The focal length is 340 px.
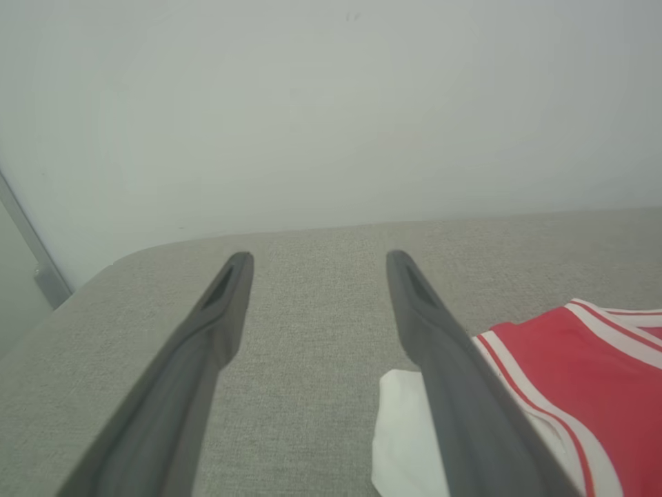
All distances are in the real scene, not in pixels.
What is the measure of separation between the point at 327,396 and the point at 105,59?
62.4 centimetres

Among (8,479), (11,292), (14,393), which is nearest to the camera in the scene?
(8,479)

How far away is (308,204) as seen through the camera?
63.4cm

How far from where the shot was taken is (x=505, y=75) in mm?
499

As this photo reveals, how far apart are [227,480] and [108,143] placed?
2.068 feet

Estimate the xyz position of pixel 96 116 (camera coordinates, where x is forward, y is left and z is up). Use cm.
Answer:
(57.7, 41.6, 23.4)

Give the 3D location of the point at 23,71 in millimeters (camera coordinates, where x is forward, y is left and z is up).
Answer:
(541, 528, 304)

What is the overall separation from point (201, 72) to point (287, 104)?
146 millimetres

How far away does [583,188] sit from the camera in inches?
22.86

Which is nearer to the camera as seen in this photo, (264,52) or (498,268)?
(498,268)

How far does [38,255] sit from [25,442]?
0.672m

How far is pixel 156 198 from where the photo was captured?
655 millimetres

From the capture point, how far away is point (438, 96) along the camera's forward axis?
52.2 cm

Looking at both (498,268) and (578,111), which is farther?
(578,111)

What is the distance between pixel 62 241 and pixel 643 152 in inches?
45.28

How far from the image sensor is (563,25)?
459 mm

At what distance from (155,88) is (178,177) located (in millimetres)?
157

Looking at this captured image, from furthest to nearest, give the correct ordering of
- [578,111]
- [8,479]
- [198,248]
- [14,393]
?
[578,111]
[198,248]
[14,393]
[8,479]

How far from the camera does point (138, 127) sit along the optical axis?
22.91 inches

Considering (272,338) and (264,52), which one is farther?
(264,52)

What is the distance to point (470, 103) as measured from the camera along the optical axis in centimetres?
52.3

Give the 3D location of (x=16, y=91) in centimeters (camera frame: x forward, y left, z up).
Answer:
(56.0, 55.6, 27.8)

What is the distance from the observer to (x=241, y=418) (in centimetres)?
22.0
